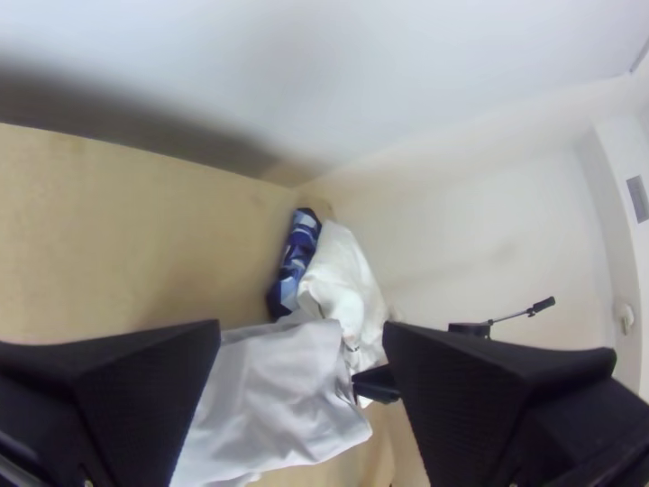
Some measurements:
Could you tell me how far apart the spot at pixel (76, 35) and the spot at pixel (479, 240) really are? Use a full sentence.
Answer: As the crow flies, the spot at pixel (76, 35) to the spot at pixel (479, 240) is 1.960 m.
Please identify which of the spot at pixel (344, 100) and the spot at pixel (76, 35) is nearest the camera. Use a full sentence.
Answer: Comparing the spot at pixel (344, 100) and the spot at pixel (76, 35), the smaller distance from the camera belongs to the spot at pixel (76, 35).
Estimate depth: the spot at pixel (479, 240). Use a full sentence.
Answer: In this image, the depth of the spot at pixel (479, 240) is roughly 1.721 m.
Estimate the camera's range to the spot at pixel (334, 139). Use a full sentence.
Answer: The scene depth at the spot at pixel (334, 139) is 0.836 m.
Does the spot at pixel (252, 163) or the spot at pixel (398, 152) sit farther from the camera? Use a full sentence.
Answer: Comparing the spot at pixel (398, 152) and the spot at pixel (252, 163), the more distant object is the spot at pixel (398, 152).
